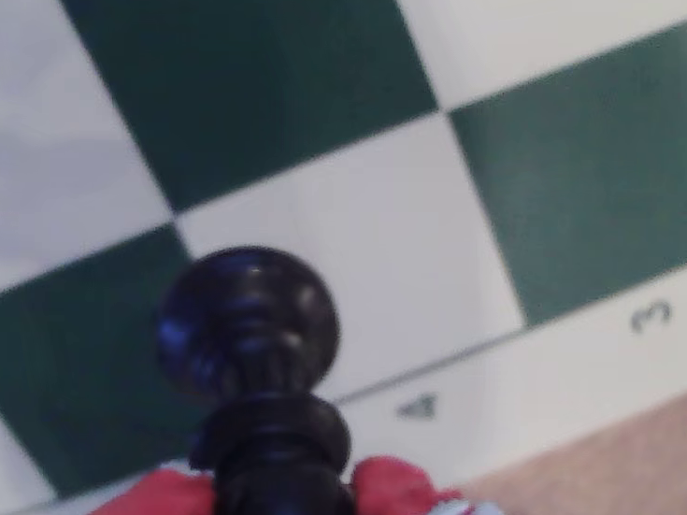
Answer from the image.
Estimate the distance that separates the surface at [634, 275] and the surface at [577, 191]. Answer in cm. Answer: About 1.7 cm.
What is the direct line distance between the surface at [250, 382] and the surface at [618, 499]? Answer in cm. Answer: They're about 8.7 cm apart.
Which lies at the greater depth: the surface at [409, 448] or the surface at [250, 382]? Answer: The surface at [409, 448] is further.
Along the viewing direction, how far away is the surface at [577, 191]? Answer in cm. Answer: That's 15.2 cm.
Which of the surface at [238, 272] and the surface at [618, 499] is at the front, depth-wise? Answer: Pretty sure it's the surface at [238, 272].
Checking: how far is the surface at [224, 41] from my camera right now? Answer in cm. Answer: Its depth is about 13.6 cm.
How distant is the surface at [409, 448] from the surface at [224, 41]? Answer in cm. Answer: It's about 6.9 cm.
